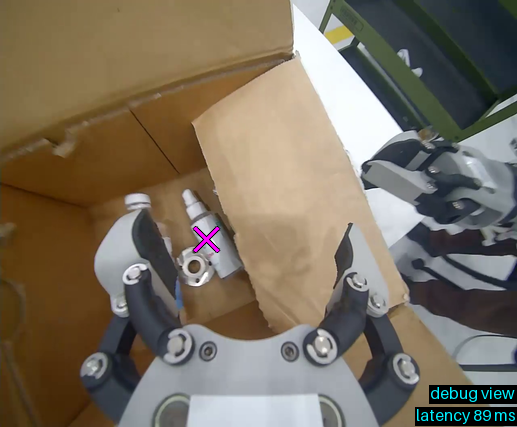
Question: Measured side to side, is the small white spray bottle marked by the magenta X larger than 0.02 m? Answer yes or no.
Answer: Yes

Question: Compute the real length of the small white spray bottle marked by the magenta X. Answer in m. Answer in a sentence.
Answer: End to end, the small white spray bottle marked by the magenta X spans about 0.136 m.

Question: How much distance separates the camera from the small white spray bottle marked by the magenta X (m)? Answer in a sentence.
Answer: From the lens, the small white spray bottle marked by the magenta X is about 0.265 m away.

